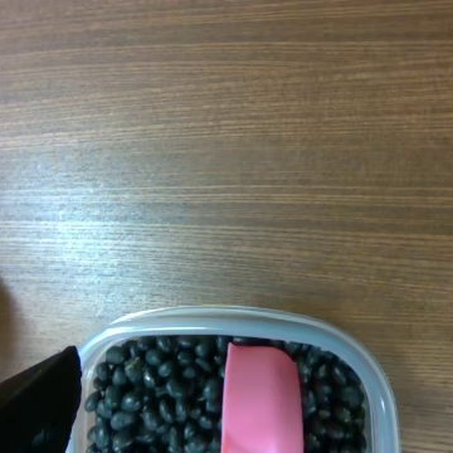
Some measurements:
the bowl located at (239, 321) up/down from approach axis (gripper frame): down 4.7cm
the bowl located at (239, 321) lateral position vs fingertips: left 1.8cm
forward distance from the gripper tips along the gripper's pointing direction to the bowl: 8.0cm
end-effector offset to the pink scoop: left 0.8cm; down 7.7cm; forward 5.7cm
